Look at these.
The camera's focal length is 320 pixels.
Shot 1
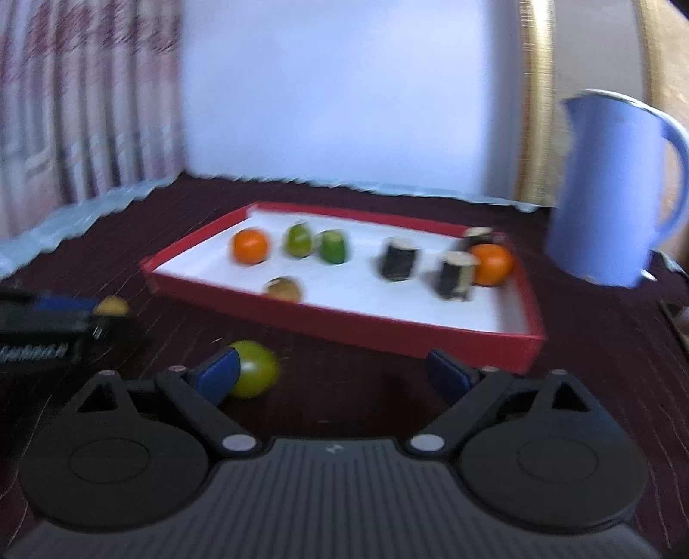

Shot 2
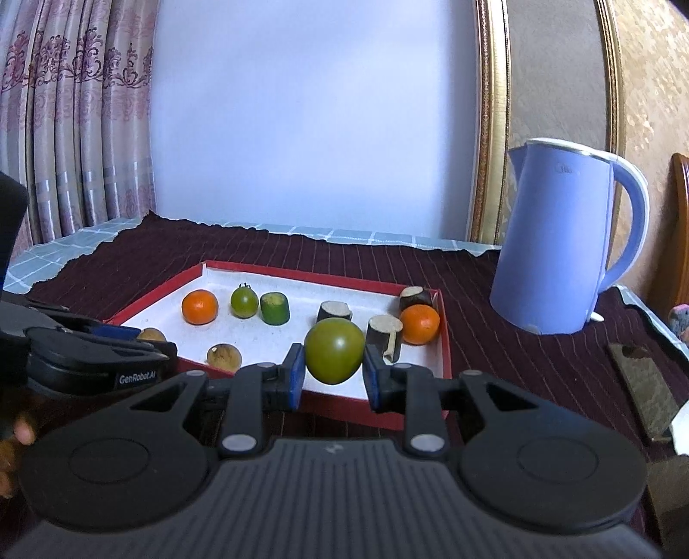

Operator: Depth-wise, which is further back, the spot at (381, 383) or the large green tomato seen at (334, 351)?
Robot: large green tomato seen at (334, 351)
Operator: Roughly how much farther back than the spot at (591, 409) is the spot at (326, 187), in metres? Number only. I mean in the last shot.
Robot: 0.740
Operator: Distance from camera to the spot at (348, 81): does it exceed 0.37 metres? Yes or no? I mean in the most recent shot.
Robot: yes
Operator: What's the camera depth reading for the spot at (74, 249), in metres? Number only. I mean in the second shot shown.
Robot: 0.579
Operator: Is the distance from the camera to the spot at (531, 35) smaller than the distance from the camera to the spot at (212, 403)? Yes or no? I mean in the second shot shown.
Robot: no
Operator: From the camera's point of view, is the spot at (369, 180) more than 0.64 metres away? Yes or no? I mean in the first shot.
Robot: yes
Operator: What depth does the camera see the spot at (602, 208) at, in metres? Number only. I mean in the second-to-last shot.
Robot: 0.261
